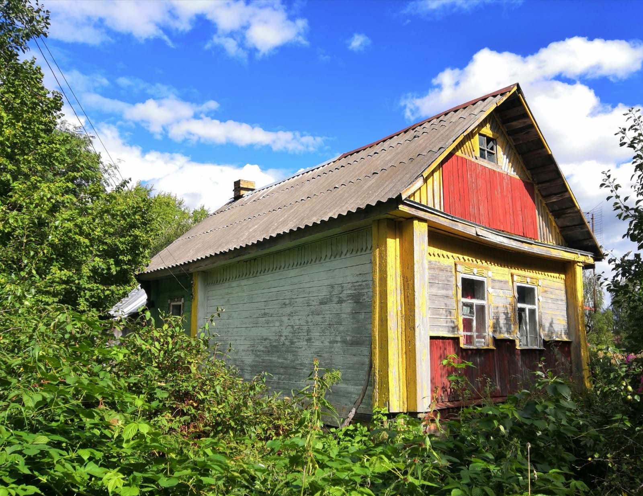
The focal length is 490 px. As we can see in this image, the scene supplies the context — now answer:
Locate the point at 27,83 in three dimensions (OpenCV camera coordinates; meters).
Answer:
(-6.78, -3.81, 11.38)

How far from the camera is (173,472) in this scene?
2961 millimetres

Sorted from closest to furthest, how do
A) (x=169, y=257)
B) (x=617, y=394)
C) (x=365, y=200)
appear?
(x=617, y=394) → (x=365, y=200) → (x=169, y=257)

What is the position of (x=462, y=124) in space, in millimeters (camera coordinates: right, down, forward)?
(2227, -1948, 7762)

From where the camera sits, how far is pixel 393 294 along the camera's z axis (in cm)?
652

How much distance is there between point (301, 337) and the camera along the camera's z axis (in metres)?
7.87

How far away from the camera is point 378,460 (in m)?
2.99

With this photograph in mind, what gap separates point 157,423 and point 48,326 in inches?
47.2

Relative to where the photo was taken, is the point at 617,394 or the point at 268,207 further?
the point at 268,207

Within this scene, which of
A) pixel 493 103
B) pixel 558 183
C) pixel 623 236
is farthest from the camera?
pixel 558 183

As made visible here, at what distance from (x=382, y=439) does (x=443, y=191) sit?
4387mm

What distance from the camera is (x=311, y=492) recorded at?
8.84ft

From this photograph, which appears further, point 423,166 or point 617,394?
point 423,166

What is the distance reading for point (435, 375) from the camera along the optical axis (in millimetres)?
6812

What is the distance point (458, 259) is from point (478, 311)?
1027mm

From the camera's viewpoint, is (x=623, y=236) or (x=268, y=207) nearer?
(x=623, y=236)

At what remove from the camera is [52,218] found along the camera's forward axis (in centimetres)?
838

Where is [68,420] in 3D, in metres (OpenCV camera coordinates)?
(-1.57, 1.07, 3.06)

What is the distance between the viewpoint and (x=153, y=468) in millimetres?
2805

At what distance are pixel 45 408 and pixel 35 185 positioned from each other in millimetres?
7679

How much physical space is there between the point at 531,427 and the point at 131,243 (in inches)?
372

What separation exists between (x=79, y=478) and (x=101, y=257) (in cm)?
905

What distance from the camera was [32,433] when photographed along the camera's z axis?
2809 mm
